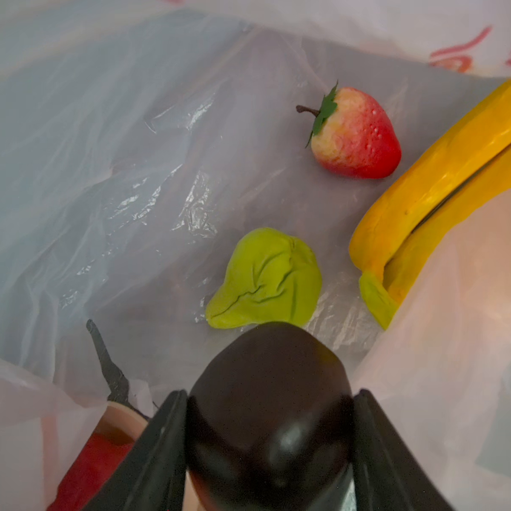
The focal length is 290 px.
(1) Estimate the strawberry's real width, not how big it looks in the image. [cm]
Solution: 6.1 cm.
(2) What's the camera's distance to the strawberry in cm?
Solution: 21.1 cm.
(3) Range to the green pear in cm?
Solution: 18.4 cm.
(4) Distance of the strawberry at [354, 137] relative to the dark brown fruit at [271, 399] in cm?
Solution: 18.5 cm.
(5) What's nearer the camera in this picture, the bag or the dark brown fruit?
Solution: The dark brown fruit.
